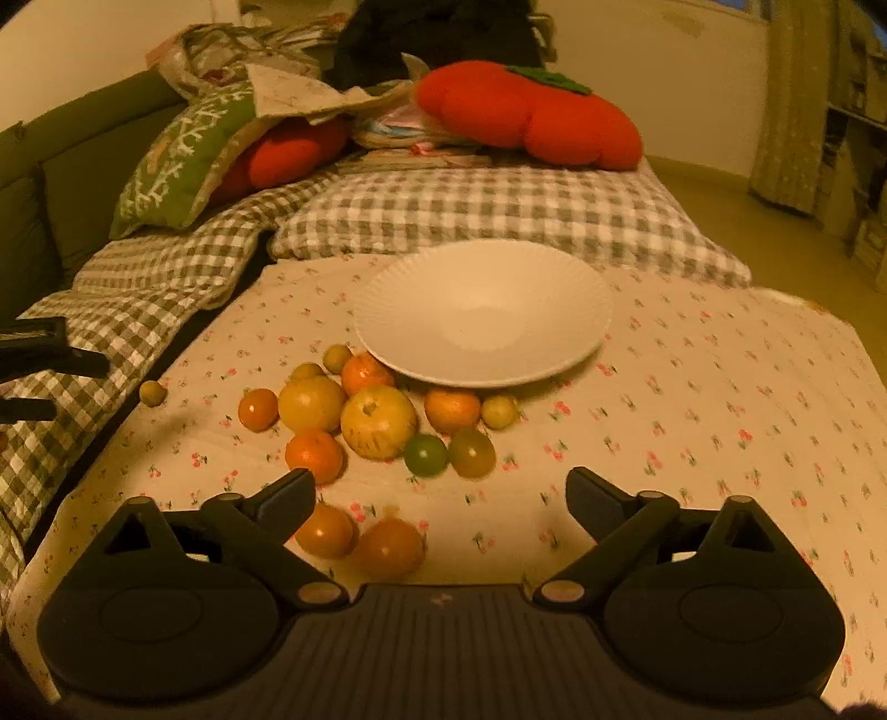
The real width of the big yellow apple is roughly 4.8cm.
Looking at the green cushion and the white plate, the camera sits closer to the white plate.
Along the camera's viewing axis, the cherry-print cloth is 26.3cm out.
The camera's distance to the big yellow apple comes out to 25.3cm.
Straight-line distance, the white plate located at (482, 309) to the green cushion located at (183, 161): 49.0cm.
